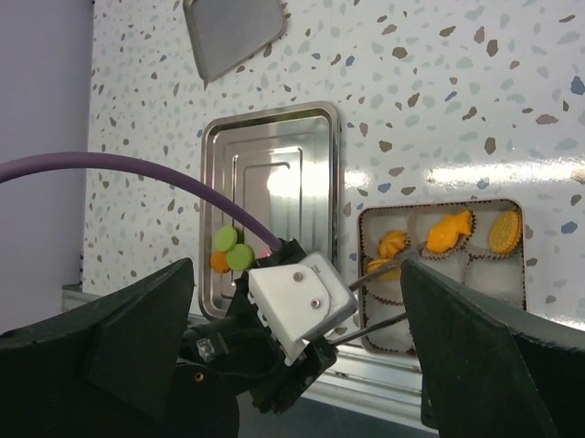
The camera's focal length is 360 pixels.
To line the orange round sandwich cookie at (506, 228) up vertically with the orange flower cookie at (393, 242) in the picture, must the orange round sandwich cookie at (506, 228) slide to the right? No.
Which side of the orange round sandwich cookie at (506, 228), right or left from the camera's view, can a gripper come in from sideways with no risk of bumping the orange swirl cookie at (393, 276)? Right.
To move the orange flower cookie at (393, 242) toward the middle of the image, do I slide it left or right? Left.
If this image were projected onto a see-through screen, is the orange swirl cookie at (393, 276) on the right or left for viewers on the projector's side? Right.
